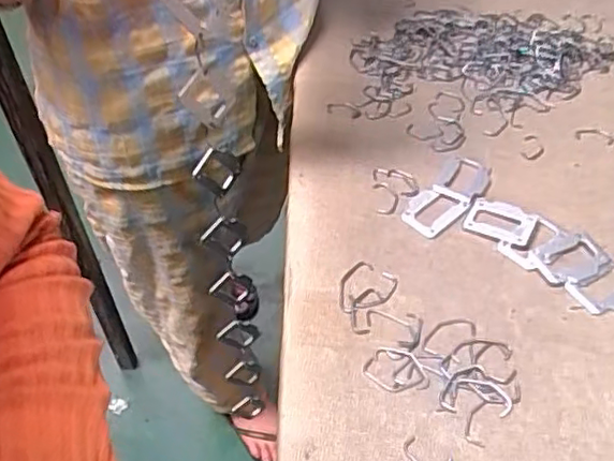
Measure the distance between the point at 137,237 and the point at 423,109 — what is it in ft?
1.159

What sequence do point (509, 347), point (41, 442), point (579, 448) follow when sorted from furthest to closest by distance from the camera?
point (509, 347)
point (579, 448)
point (41, 442)

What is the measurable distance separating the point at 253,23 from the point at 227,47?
33 mm

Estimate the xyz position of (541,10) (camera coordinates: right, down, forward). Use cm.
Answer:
(24.4, -22.9, 73.2)

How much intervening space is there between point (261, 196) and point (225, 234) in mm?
325

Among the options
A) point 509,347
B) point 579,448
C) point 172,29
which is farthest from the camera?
point 172,29

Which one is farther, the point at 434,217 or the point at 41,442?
the point at 434,217

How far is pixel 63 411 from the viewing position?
26.7 centimetres

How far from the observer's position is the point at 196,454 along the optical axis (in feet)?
4.179

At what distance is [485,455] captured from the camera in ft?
1.356

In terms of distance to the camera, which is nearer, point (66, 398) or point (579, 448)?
point (66, 398)

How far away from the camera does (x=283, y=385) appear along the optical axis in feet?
1.447

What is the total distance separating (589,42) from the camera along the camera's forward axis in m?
0.698

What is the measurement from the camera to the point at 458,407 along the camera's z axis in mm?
432

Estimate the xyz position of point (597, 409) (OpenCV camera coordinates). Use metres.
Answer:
(0.186, 0.115, 0.433)

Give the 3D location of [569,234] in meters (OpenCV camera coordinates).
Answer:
(0.200, 0.004, 0.523)

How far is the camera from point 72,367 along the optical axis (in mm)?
288

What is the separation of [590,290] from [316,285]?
0.651ft

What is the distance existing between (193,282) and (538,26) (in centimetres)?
47.9

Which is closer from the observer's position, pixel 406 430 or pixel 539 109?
pixel 406 430

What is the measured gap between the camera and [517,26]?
0.706 metres

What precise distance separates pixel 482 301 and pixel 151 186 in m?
0.372

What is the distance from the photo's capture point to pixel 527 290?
1.627ft
